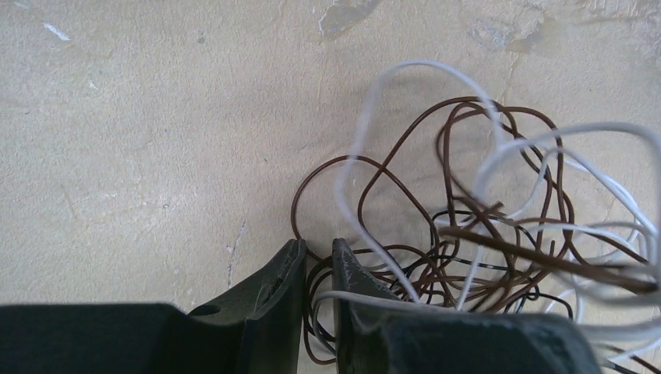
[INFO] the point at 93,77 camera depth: 13.3 cm
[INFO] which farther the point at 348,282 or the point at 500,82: The point at 500,82
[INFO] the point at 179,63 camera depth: 13.9 cm
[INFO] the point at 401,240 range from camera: 16.4 cm
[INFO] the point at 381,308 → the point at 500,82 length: 14.7 cm
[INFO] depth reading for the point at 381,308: 7.5 cm
